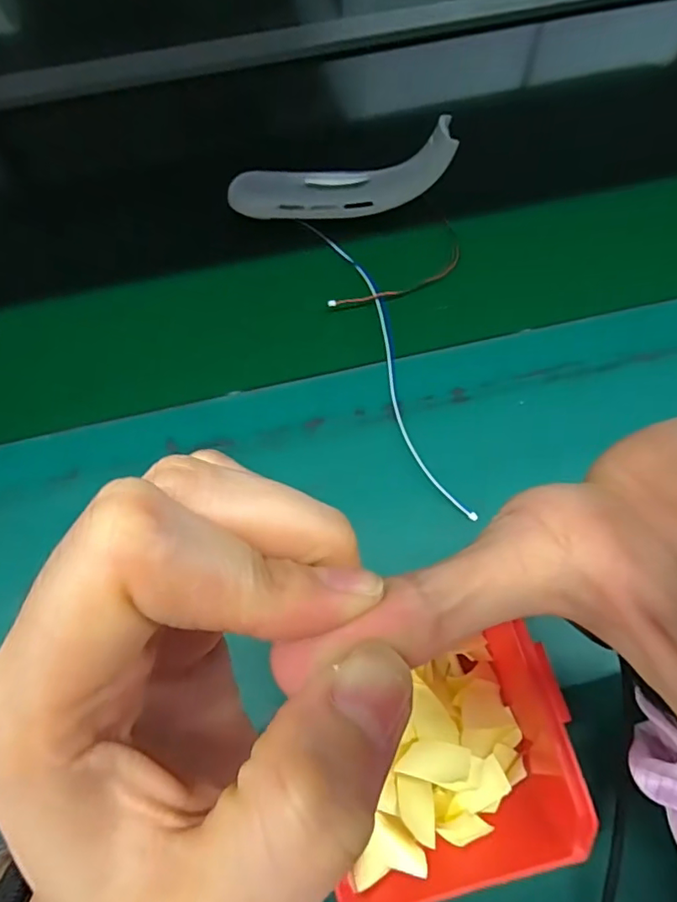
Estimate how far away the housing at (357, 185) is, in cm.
47.1
